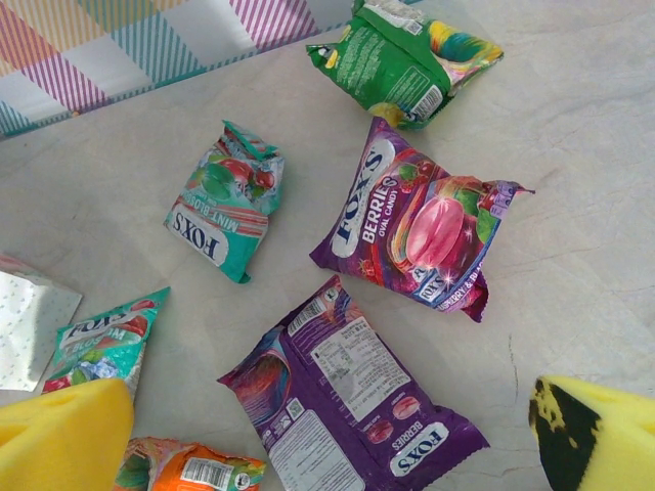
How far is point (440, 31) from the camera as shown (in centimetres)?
35.6

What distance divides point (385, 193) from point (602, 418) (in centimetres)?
23.2

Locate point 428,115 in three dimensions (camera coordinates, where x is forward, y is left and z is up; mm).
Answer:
(354, -93, 116)

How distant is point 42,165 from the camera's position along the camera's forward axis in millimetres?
605

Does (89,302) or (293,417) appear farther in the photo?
(89,302)

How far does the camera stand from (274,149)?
0.41 meters

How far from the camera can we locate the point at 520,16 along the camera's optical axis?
0.39 metres

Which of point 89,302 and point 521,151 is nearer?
point 521,151

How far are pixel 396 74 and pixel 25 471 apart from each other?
0.36 metres

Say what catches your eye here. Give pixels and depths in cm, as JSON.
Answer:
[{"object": "face-down purple packet", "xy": [348, 398], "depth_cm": 27.7}]

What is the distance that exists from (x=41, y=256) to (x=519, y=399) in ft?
1.86

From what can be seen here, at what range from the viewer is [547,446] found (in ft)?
0.28

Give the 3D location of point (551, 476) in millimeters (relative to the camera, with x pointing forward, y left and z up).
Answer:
(86, -49, -49)

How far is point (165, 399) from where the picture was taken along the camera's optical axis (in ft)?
1.21

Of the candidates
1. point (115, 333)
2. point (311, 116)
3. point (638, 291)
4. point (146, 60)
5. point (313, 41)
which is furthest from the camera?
point (146, 60)

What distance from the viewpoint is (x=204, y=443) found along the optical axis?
1.109 ft

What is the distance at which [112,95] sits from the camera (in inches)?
24.33

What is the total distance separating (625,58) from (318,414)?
1.234 feet
